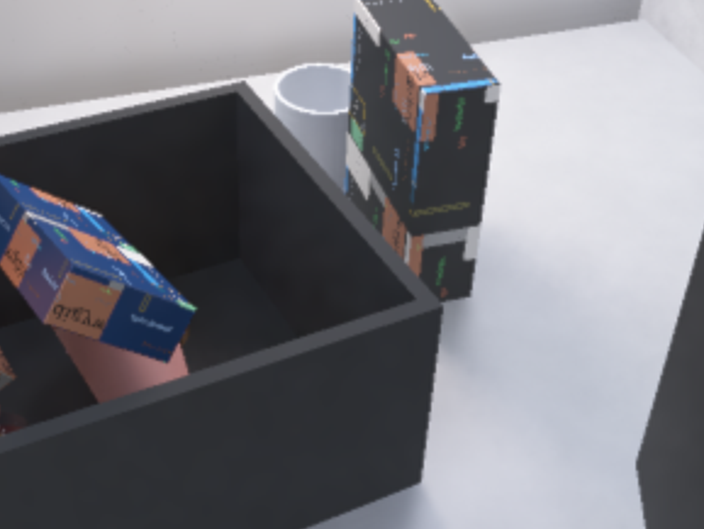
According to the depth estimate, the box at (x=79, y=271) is 71.7cm from the camera.
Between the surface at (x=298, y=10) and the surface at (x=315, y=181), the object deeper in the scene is the surface at (x=298, y=10).
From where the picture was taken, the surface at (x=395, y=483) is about 88.2cm away.
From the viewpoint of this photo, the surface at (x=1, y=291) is 98.0cm away.
